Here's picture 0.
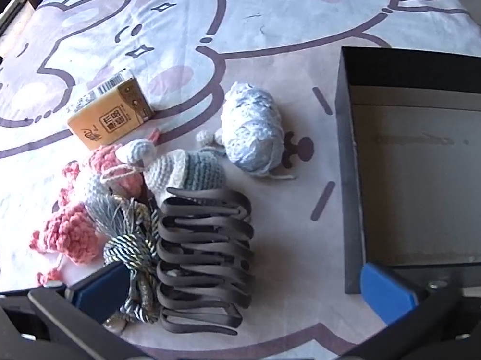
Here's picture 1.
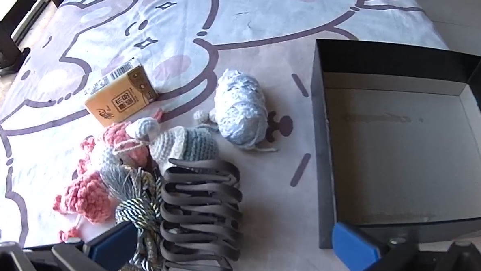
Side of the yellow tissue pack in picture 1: left.
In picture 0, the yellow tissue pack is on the left.
